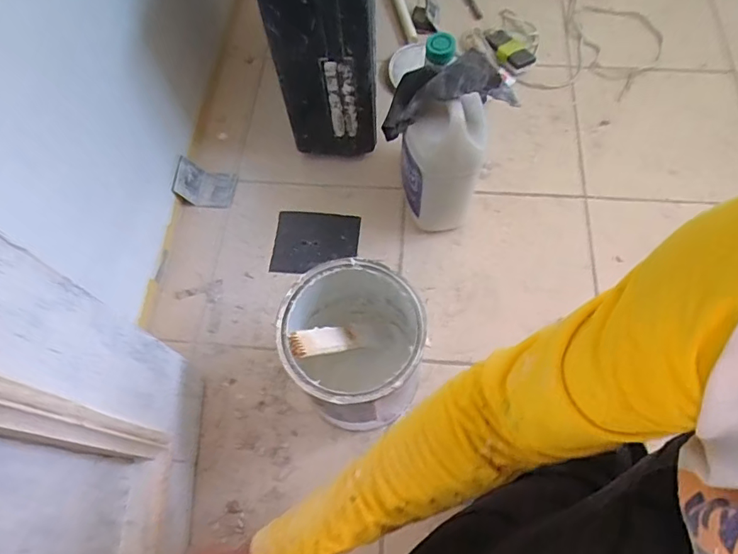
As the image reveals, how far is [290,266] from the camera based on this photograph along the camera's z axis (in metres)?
0.817

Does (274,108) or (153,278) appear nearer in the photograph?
(153,278)

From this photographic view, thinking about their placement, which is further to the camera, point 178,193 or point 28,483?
point 178,193

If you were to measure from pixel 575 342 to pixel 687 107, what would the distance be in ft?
2.990

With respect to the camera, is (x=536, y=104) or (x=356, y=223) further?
(x=536, y=104)

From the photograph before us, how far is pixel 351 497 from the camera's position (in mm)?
401

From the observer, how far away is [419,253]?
2.646ft

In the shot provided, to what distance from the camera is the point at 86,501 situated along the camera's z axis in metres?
0.469

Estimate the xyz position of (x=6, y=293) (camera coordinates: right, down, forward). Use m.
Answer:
(-0.265, 0.012, 0.356)

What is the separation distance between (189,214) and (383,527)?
639mm

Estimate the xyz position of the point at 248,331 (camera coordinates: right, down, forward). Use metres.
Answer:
(-0.189, 0.086, 0.767)

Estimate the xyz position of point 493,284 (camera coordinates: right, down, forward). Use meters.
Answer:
(0.200, 0.012, 0.781)

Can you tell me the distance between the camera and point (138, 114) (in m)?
0.746

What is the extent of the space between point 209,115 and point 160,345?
55.1 centimetres

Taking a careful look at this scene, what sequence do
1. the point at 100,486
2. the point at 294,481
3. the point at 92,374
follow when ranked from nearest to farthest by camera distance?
the point at 92,374, the point at 100,486, the point at 294,481

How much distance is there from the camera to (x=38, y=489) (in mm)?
406

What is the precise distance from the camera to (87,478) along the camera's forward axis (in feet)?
1.547

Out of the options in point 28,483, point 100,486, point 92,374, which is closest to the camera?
point 28,483

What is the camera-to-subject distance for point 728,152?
2.991 feet

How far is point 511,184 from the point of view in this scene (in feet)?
2.857

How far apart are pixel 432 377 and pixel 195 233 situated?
1.527ft

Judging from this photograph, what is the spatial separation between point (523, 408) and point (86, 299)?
394mm

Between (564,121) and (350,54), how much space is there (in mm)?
480
